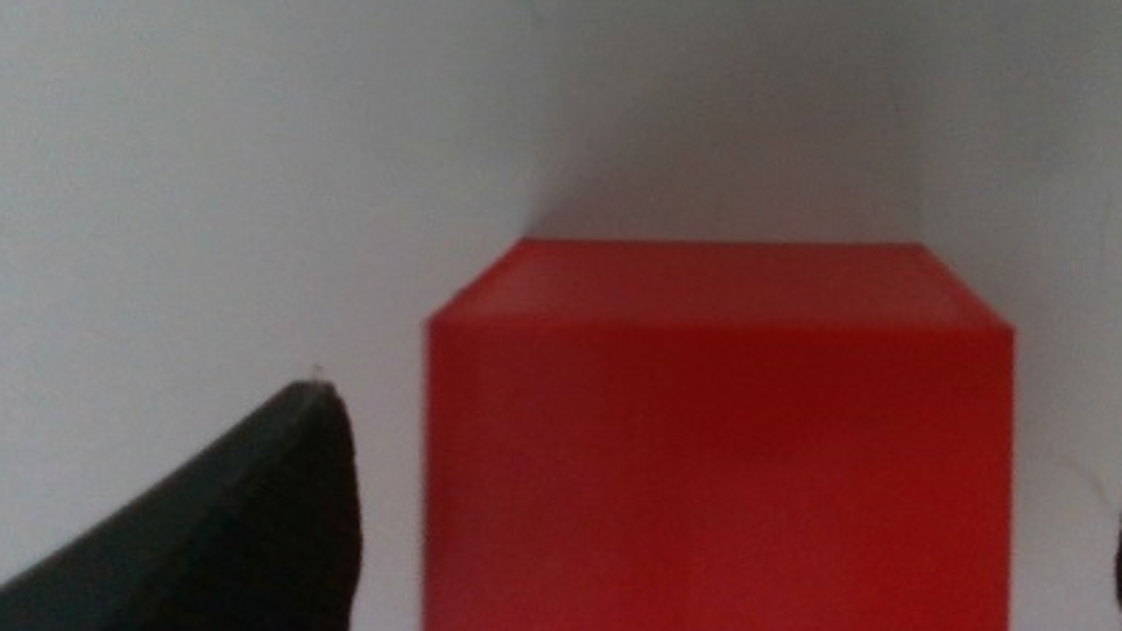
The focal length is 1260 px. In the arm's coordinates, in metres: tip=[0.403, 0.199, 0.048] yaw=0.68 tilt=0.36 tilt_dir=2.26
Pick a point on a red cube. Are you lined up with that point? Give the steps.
Red cube: at (718, 476)
Spot straight below the gripper: (726, 500)
Error right in the image ≈ -0.001 m
Error up in the image ≈ 0.005 m
Image right, in the arm's axes = (cos(yaw), sin(yaw)) = (cos(0.68), sin(0.68)) = (0.778, 0.629)
Image up, in the arm's axes = (-sin(yaw), cos(yaw)) = (-0.629, 0.778)
Move = error right × image right + error up × image up = -0.001 × (0.778, 0.629) + 0.005 × (-0.629, 0.778) = (-0.004, 0.003) m
Goal = tip + move = (0.403, 0.199) + (-0.004, 0.003) = (0.399, 0.202) m
Distance to move = √((-0.004)² + 0.003²) = 0.005 m
Lined up (within 0.02 m)? 0.005 < 0.02, so yes
